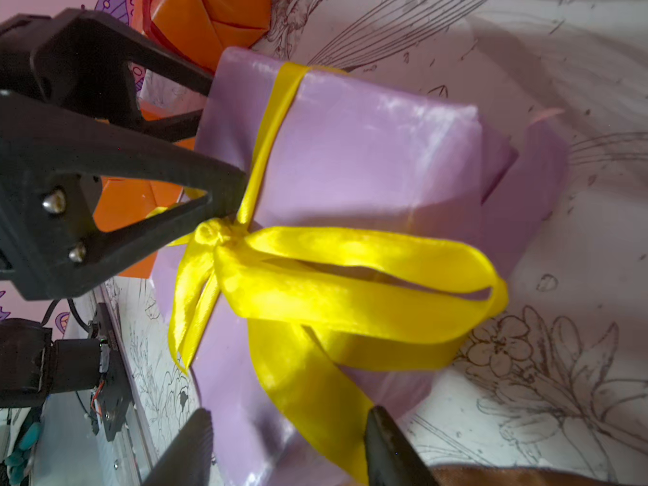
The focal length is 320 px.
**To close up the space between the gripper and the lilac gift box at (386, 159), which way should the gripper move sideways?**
Right

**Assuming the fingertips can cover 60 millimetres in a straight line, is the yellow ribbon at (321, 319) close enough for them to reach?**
Yes

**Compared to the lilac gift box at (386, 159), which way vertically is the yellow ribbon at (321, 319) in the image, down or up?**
Down

